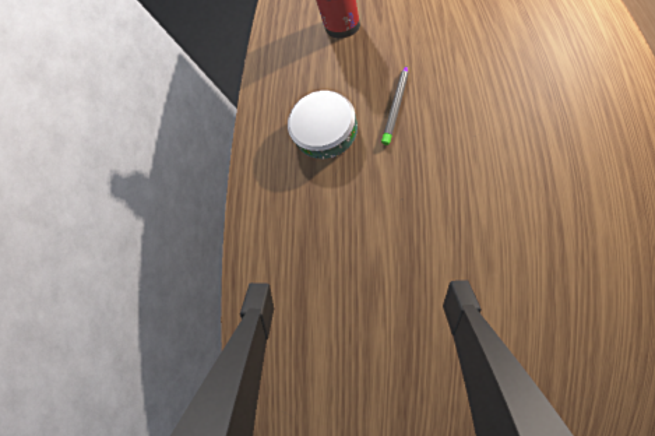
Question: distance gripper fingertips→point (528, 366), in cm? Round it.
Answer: 32 centimeters

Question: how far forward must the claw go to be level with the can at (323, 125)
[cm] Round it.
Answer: 28 centimeters

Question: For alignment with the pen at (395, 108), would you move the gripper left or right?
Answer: right

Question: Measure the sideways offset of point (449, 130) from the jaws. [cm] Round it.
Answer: 13 centimeters to the right

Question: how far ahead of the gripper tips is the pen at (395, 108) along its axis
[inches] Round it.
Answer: 12 inches

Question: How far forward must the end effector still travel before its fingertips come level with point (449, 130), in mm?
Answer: 283 millimeters

